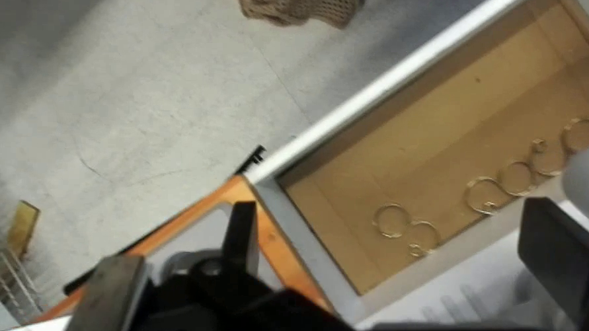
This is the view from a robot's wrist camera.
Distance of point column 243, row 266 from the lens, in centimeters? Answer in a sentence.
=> Point column 243, row 266 sits 11.8 centimeters from the camera.
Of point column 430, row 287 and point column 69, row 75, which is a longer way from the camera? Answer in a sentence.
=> Looking at point column 430, row 287 and point column 69, row 75, the one further back is point column 69, row 75.
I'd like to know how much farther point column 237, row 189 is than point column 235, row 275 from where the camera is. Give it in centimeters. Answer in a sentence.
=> The camera's distance to point column 237, row 189 is greater than its distance to point column 235, row 275 by 32.1 centimeters.
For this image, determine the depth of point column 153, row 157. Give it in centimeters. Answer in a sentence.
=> Point column 153, row 157 has a depth from the camera of 108.7 centimeters.
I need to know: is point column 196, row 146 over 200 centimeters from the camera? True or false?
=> false
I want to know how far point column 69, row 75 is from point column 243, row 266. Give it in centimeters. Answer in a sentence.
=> The direct distance between point column 69, row 75 and point column 243, row 266 works out to 116.0 centimeters.
